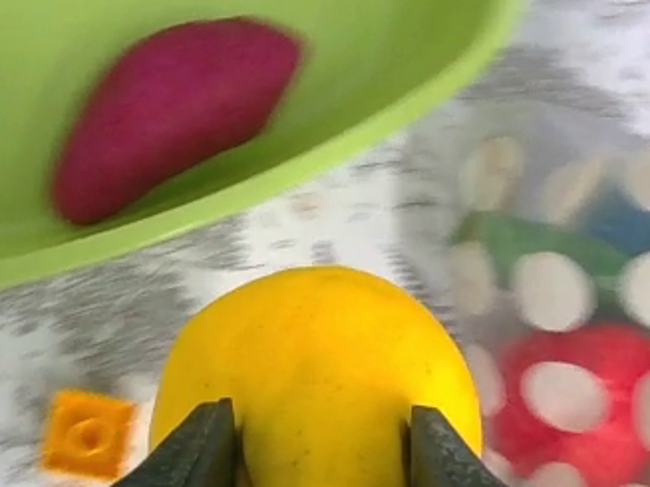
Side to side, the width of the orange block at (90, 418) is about 0.030m.
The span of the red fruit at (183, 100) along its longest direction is 0.103m.
